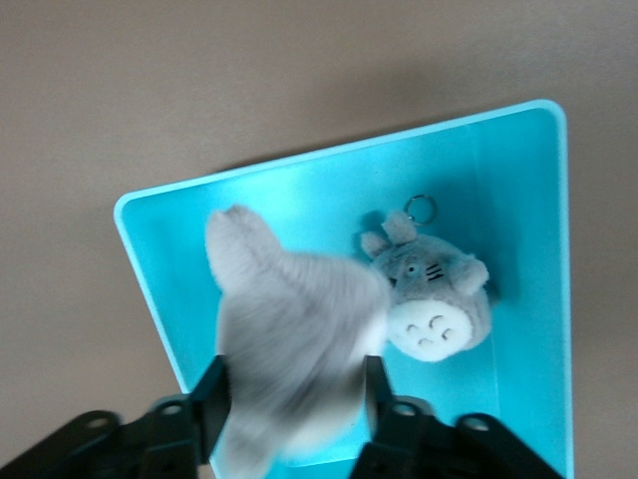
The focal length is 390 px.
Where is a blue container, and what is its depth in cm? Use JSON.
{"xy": [492, 167], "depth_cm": 27.4}
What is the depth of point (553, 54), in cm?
27.4
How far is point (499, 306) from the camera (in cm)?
31.7
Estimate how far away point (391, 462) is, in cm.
8.8
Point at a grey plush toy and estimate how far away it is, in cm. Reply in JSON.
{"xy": [440, 318], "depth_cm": 25.7}
